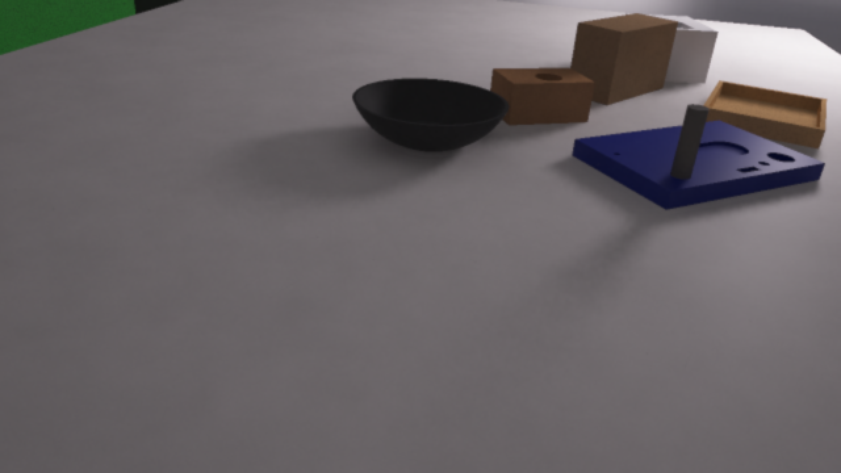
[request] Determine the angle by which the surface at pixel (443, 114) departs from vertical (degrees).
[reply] 54
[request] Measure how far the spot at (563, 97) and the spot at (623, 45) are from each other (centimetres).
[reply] 11
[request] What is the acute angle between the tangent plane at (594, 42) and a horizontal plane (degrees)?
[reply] 90
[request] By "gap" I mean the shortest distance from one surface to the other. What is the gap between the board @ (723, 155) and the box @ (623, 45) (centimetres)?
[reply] 10
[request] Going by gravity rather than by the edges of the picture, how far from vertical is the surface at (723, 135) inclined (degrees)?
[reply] 89
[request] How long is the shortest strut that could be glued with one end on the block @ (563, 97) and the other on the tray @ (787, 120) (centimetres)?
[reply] 11
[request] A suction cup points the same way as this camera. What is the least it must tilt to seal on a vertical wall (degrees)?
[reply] 28
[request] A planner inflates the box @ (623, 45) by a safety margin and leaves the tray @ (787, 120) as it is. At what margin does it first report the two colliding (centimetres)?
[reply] 5
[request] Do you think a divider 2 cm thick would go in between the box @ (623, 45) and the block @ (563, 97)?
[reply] Yes
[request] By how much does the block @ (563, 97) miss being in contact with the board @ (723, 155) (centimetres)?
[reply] 7
